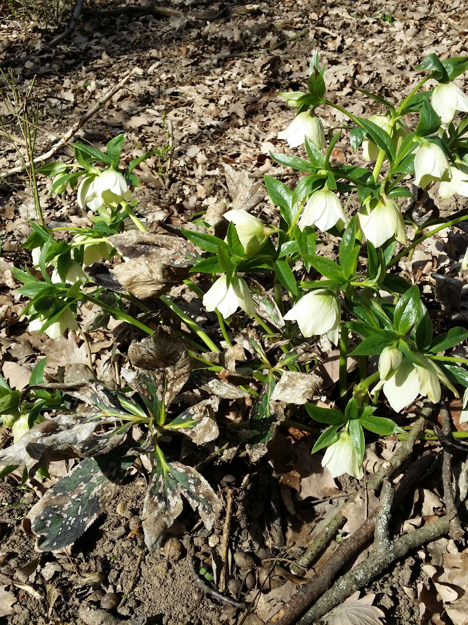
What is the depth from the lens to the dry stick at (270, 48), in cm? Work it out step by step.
Edges: (216, 58), (309, 31)
Actual size across the line of sight ≈ 22.9 cm
Size in the image = √((309 − 216)² + (58 − 31)²) = 97 px
Focal length ≈ 700 px
Depth = focal length × actual size / size in the image = 700 × 22.9 / 97 = 165.3 cm
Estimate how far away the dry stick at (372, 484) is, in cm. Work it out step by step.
Edges: (432, 411), (294, 574)
Actual size across the line of sight ≈ 19.5 cm
Size in the image = √((432 − 294)² + (574 − 411)²) = 214 px
Depth = focal length × actual size / size in the image = 700 × 19.5 / 214 = 63.8 cm
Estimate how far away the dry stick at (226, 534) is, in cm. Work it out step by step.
Edges: (229, 488), (221, 592)
Actual size across the line of sight ≈ 9.5 cm
Size in the image = √((229 − 221)² + (592 − 488)²) = 104 px
Depth = focal length × actual size / size in the image = 700 × 9.5 / 104 = 63.9 cm
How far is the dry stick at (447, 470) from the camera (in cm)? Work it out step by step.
Edges: (441, 403), (456, 539)
Actual size across the line of sight ≈ 12.3 cm
Size in the image = √((456 − 441)² + (539 − 403)²) = 137 px
Depth = focal length × actual size / size in the image = 700 × 12.3 / 137 = 62.8 cm
